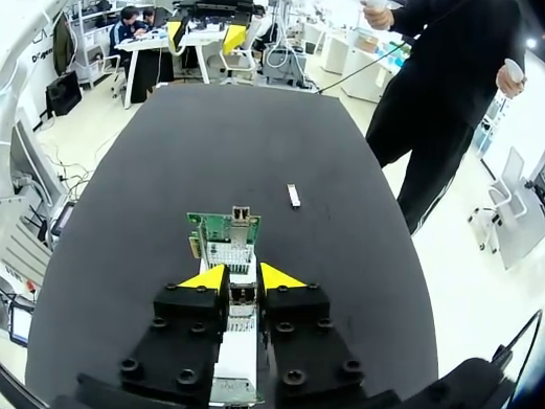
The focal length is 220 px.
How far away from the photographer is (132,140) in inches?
17.69

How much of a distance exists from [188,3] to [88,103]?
3.05 m

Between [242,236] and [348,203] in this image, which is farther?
[348,203]

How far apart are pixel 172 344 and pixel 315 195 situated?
1.250ft

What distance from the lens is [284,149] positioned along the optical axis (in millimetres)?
494

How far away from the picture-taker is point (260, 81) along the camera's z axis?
7.703 ft

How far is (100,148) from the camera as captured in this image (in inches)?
57.48

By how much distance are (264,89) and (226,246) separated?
25.38 inches

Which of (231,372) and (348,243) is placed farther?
(348,243)

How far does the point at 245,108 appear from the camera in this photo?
0.59 meters

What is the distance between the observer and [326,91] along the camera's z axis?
276.0cm

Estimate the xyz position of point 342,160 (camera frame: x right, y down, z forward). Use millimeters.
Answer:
(167, -101, 498)

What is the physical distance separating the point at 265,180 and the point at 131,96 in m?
2.40

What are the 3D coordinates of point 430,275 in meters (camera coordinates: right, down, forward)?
(1.116, 0.517, 1.201)

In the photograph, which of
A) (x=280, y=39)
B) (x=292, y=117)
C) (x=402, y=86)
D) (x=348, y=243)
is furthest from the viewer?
(x=280, y=39)

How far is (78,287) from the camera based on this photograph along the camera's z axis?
0.23 meters

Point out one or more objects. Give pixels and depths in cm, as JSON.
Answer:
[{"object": "module", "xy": [293, 195], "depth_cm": 40.3}]

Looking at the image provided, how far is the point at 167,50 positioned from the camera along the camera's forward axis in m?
1.70
